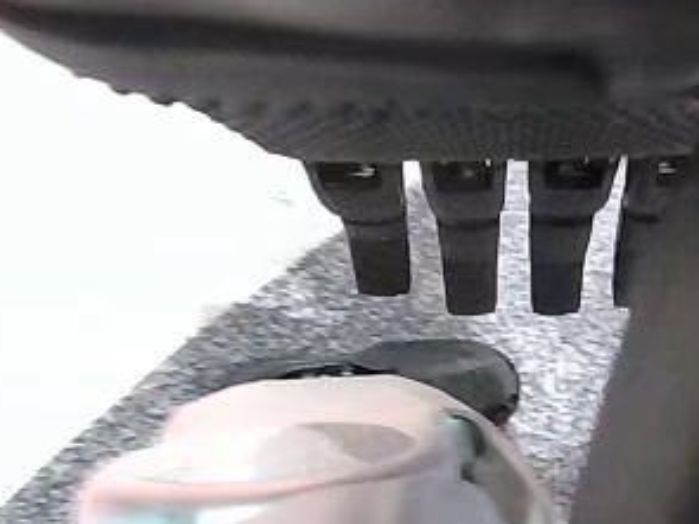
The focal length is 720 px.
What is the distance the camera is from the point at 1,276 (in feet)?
1.604

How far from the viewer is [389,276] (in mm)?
169

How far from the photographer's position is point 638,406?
0.069 meters

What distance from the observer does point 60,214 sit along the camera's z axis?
1.620 feet

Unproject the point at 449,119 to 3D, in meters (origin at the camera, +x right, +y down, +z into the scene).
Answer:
(0.011, -0.015, 0.077)

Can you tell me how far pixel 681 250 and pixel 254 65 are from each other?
1.63 inches

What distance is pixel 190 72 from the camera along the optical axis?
0.070 meters

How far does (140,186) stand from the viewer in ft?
1.625

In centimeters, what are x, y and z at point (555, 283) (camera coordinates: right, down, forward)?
(5.0, 0.5, 16.8)

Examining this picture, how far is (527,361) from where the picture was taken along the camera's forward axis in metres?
0.474

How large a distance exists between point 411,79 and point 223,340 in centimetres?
42.5

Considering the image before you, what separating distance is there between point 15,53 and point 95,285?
152 millimetres

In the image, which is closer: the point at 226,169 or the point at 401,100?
the point at 401,100

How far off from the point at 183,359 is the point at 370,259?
336 mm

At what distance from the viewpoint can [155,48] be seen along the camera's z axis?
0.067 m

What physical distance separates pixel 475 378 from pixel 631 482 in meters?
0.375

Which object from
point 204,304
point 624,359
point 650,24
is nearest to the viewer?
point 650,24

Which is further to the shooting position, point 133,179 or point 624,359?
point 133,179

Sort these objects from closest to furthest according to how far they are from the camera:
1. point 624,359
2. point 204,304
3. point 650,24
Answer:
point 650,24 → point 624,359 → point 204,304

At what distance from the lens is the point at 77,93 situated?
1.658 ft

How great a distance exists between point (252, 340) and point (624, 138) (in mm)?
420

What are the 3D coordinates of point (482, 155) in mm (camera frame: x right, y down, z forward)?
(16, -13, 89)

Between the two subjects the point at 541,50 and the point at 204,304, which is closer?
the point at 541,50
